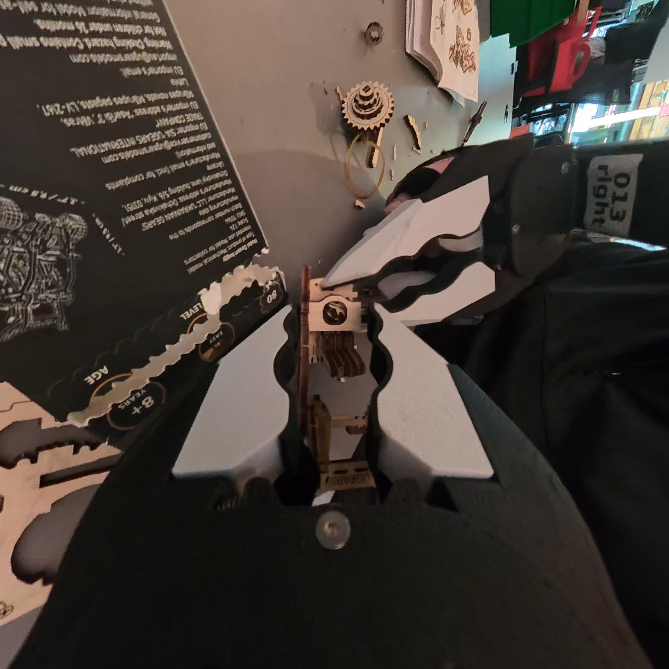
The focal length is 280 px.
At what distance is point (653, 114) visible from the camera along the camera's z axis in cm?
375.6

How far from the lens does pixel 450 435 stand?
2.74 inches

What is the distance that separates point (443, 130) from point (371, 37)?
0.182 m

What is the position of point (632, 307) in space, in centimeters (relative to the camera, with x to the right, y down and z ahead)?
(27.4, -2.5, 25.8)

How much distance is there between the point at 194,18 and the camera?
113 millimetres

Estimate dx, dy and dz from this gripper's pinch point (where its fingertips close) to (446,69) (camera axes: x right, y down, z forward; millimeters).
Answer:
(120, -271, 151)

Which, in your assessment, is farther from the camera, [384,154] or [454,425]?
[384,154]

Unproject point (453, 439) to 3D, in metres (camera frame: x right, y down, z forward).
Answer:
(0.029, 0.026, 0.069)

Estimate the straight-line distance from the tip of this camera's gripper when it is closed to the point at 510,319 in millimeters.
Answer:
261

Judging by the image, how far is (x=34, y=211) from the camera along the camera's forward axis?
6.8 cm

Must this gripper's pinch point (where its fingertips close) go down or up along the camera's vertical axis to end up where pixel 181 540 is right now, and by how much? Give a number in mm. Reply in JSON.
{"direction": "down", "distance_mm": 51}

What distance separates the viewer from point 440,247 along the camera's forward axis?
0.186 metres

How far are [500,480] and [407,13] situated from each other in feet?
1.143

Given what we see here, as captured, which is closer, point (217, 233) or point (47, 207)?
point (47, 207)

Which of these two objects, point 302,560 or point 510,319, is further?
point 510,319

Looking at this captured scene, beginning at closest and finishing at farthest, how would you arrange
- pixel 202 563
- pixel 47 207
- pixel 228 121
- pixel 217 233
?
pixel 202 563, pixel 47 207, pixel 217 233, pixel 228 121

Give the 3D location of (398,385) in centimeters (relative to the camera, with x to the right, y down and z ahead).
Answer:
(1.9, 1.5, 8.4)

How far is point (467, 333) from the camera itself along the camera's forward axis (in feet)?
1.167

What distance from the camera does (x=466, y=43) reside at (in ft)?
1.055

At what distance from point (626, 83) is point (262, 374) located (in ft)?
9.576

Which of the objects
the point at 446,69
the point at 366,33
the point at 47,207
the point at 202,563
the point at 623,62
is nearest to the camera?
the point at 202,563

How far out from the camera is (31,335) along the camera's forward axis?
0.232ft

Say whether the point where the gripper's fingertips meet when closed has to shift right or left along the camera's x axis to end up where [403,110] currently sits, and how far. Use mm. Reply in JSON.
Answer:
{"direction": "right", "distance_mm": 64}

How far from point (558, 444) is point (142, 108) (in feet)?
1.142

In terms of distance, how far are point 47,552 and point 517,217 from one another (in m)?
0.259

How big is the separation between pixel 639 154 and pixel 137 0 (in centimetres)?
20.3

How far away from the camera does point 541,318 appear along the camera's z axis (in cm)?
29.1
